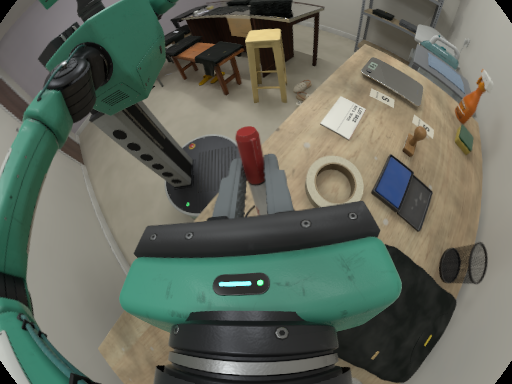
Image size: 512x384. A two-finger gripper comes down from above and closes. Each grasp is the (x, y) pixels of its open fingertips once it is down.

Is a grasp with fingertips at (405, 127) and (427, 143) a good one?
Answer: Yes

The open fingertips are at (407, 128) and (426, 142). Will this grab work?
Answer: Yes

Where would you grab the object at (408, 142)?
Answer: [[408, 129], [424, 142]]

